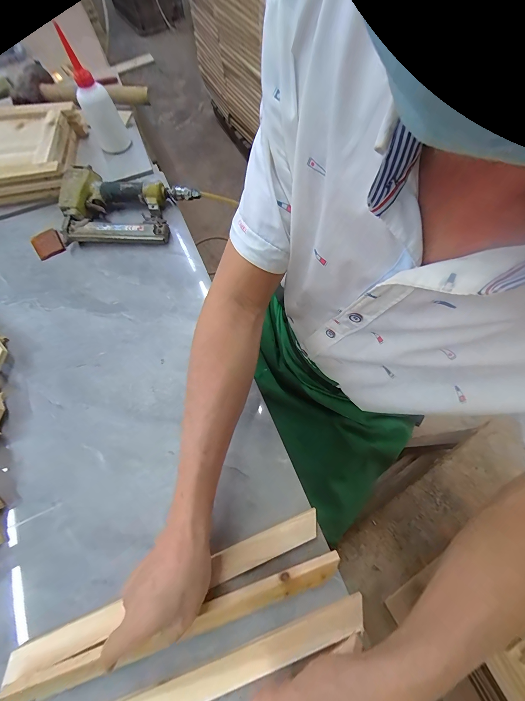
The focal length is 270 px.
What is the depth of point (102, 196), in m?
0.46
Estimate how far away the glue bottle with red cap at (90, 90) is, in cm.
52.7
